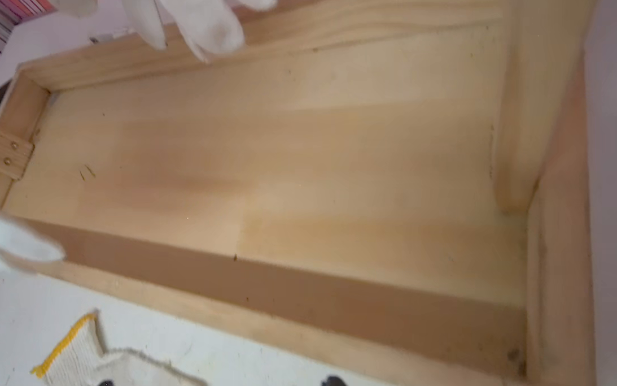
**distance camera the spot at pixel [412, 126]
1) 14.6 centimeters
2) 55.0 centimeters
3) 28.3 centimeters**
3

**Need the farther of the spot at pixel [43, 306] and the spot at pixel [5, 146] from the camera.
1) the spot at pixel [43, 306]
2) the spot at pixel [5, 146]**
2

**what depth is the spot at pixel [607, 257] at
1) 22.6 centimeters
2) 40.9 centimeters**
1

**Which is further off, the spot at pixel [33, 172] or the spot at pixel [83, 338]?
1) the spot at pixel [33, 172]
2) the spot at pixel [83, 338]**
1

